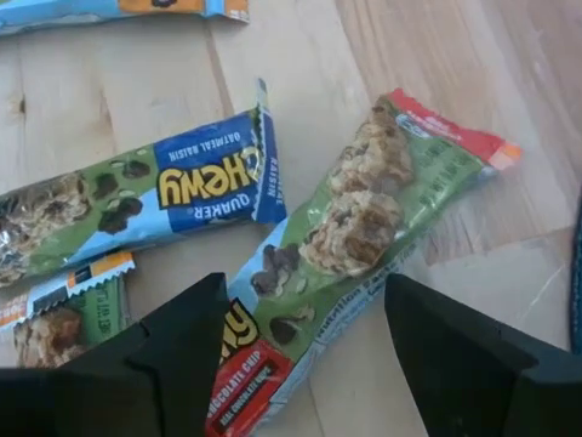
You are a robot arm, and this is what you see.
In camera coordinates, the red-and-green bar seen at (358, 231) has a depth of 0.105 m.
Between the spot at pixel (250, 372) and the spot at pixel (302, 39), the nearer to the camera turns out to be the spot at pixel (250, 372).
The camera sees the blue-ended bar seen at (104, 208) at a depth of 0.117 m.
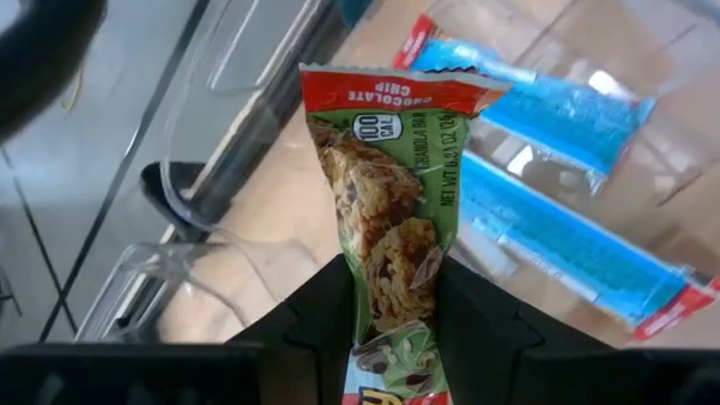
In camera coordinates, the green chocolate-chip granola bar seen at (385, 201) has a depth of 0.086 m.
Between the spot at pixel (418, 201) and the spot at pixel (65, 168), the nearer to the camera turns out to be the spot at pixel (418, 201).
The camera sees the spot at pixel (531, 320) at a depth of 0.067 m.
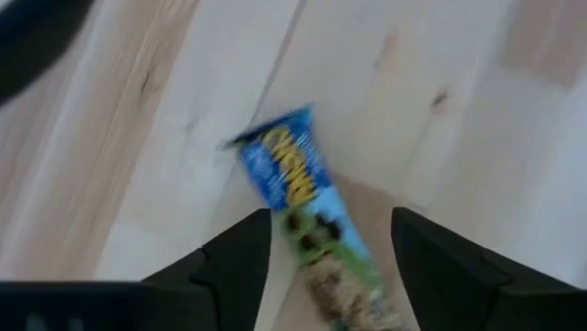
In camera coordinates, the bar seen at (301, 201) has a depth of 0.133 m.
Between the spot at pixel (512, 3) and the spot at pixel (524, 271), the nearer to the camera turns out to be the spot at pixel (524, 271).
The camera sees the spot at pixel (484, 229) at a depth of 0.144 m.
